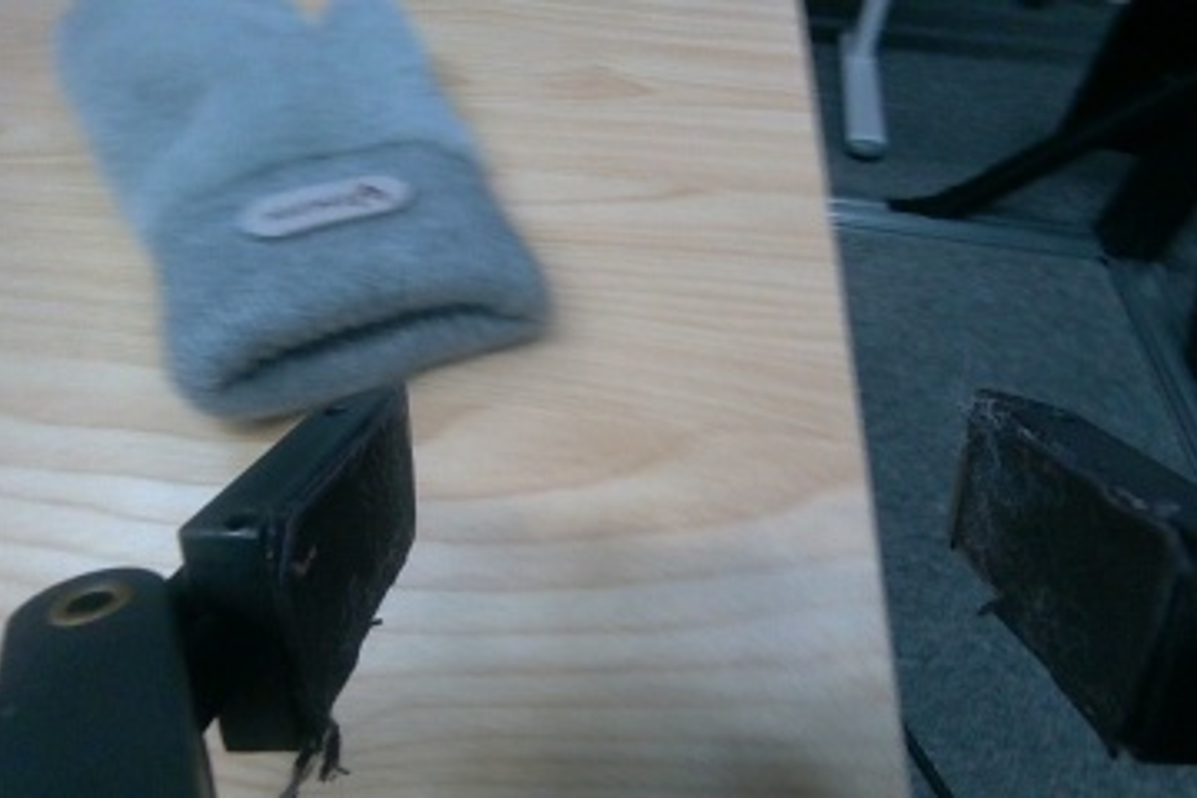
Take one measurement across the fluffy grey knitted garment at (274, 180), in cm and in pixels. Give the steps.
Real span ≈ 8.5 cm
Endpoints: (140, 231), (451, 114)
Apparent span = √((451 − 140)² + (231 − 114)²) = 332 px
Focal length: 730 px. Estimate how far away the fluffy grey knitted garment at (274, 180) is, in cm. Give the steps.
Depth = focal length × real span / apparent span = 730 × 8.5 / 332 = 18.7 cm
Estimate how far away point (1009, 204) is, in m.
1.401
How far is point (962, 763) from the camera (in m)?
0.795
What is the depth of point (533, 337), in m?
0.188
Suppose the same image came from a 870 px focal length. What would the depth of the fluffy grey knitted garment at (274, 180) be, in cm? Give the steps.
Depth = focal length × real span / apparent span = 870 × 8.5 / 332 = 22.3 cm
